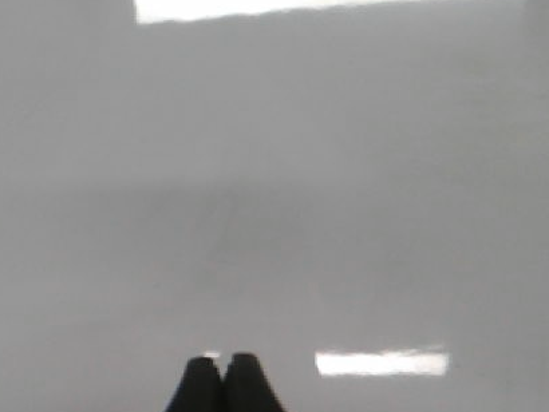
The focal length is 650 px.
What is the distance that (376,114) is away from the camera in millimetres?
191

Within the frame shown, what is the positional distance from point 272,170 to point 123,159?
44 millimetres

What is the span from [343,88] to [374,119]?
0.01m

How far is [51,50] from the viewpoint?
0.20 metres

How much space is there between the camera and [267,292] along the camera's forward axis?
18.4 cm

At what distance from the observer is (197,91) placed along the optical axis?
19.2 cm

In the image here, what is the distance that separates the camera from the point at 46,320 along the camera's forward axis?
18.4 centimetres

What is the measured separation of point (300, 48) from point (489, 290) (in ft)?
0.28

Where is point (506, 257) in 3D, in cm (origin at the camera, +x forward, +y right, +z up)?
(18.6, 6.3, -1.4)

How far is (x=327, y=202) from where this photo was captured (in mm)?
188

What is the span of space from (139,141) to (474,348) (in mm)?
110

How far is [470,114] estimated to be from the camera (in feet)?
0.63

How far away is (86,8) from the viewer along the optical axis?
0.20 meters

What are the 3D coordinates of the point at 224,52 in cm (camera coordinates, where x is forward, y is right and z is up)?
(19.4, -1.5, 4.5)

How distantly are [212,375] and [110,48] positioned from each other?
125 mm

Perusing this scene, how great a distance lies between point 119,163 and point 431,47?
9.6cm

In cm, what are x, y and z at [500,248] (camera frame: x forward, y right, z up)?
(18.6, 6.2, -1.2)

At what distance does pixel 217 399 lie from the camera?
0.309 ft
